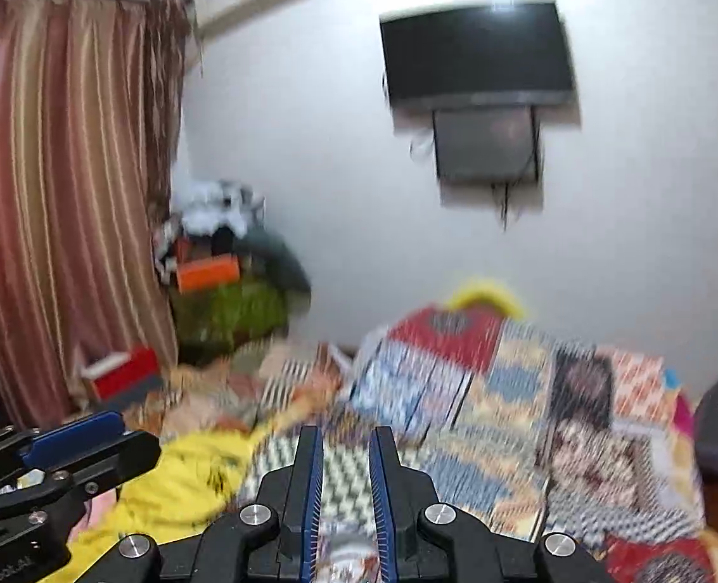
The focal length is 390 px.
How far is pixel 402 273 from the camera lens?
1.73 m

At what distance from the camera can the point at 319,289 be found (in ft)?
6.43

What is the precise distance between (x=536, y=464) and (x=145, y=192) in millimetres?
2158

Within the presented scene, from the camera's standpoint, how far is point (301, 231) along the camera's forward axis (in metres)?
1.92

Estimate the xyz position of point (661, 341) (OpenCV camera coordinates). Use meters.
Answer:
(1.225, 0.152, 1.222)

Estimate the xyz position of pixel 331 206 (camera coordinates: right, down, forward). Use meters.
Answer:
(-0.124, -0.398, 1.808)

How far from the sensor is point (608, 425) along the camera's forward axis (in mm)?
614

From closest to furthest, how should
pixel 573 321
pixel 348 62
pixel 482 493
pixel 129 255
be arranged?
pixel 482 493, pixel 573 321, pixel 348 62, pixel 129 255

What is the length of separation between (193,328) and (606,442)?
176.1 cm

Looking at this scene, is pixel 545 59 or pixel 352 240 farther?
pixel 352 240

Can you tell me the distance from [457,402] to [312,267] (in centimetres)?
131.7

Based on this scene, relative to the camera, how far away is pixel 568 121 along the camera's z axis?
1.22 metres

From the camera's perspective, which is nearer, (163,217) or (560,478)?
(560,478)

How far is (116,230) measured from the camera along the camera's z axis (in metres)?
1.69

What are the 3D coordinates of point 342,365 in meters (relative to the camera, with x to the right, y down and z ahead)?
(-0.050, 0.225, 1.172)

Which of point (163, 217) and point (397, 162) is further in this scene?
point (163, 217)

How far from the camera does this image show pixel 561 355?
0.80 metres

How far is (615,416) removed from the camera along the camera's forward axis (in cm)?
62.5

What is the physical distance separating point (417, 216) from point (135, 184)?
144.8 cm

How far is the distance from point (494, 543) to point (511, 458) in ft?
1.77

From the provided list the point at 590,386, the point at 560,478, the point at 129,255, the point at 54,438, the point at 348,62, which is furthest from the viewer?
the point at 129,255

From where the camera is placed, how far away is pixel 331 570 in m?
0.32

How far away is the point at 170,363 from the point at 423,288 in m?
1.31
